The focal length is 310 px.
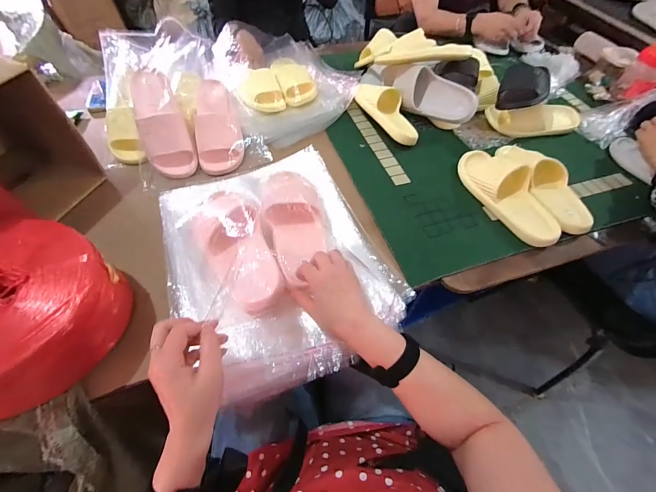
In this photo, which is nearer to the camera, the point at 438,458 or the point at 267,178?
the point at 438,458

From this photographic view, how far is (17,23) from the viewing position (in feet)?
3.396

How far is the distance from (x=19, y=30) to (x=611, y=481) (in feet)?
8.045

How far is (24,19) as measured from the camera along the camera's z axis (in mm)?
1045

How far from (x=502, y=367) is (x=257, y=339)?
1.192 meters

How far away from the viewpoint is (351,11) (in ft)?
7.771

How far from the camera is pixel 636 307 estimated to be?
850mm

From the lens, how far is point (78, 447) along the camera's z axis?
43.3 centimetres

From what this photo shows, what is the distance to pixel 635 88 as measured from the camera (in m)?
0.967

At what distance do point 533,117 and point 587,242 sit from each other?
36.9cm

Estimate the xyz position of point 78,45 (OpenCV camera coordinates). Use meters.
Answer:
(-0.935, -0.753, 1.170)

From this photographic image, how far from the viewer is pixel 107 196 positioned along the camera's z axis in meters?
0.718

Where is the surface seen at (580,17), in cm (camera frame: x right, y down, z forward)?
(97.0, -87.6, 119.8)

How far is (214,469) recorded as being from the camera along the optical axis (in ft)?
1.184

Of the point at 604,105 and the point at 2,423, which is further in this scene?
the point at 604,105

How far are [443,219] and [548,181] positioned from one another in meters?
0.266

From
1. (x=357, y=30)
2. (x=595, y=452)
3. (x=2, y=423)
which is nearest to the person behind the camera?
(x=2, y=423)

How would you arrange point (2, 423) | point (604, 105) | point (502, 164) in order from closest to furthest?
point (2, 423)
point (502, 164)
point (604, 105)

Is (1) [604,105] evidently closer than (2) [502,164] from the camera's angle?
No

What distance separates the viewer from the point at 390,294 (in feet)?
1.616

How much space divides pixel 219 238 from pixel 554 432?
1.367 meters

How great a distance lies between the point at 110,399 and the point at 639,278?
1.262 meters

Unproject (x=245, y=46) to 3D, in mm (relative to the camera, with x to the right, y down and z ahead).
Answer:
(-264, -640, 1002)
